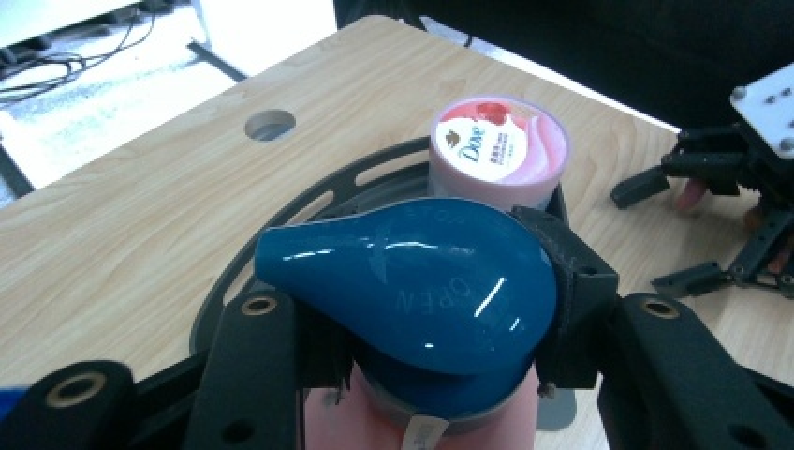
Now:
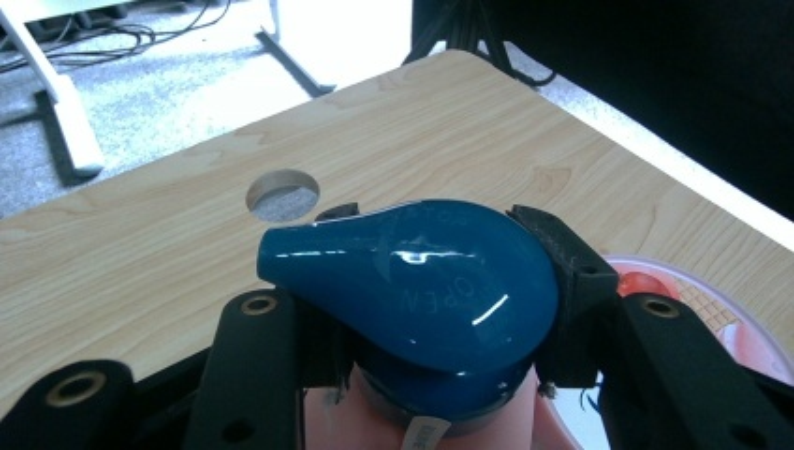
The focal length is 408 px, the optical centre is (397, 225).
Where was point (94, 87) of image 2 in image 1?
[35, 118]
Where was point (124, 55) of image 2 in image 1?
[58, 84]
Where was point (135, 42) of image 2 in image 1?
[66, 70]
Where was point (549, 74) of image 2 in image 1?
[466, 36]
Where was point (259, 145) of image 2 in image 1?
[243, 98]
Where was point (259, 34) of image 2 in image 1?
[190, 45]
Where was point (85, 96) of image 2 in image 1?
[28, 129]
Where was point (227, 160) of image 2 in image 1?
[223, 111]
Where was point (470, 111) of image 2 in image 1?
[391, 54]
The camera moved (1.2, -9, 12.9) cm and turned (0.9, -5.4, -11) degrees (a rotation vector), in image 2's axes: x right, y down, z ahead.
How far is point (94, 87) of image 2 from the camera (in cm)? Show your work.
Same point in image 1: (35, 118)
Lens distortion: small
Corrected for the turn = (35, 118) rotated by (-0.9, 5.4, 11) degrees = (124, 74)
Disparity in x = 124 - 94 = 30 px
Pixels from centre = 124 - 397 = -273 px
Depth = (focal length × move right - pixels from centre × move ahead) / disparity = (408 × 1.2 - (-273) × 12.9) / 30 = (489.6 - (-3521.7)) / 30 = 4011.3 / 30 = 133.7 cm
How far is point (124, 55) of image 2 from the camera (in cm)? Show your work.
Same point in image 1: (58, 84)
Lens distortion: small
Corrected for the turn = (58, 84) rotated by (-0.9, 5.4, 11) degrees = (149, 46)
Disparity in x = 149 - 124 = 25 px
Pixels from centre = 149 - 397 = -248 px
Depth = (focal length × move right - pixels from centre × move ahead) / disparity = (408 × 1.2 - (-248) × 12.9) / 25 = (489.6 - (-3199.2)) / 25 = 3688.8 / 25 = 147.6 cm
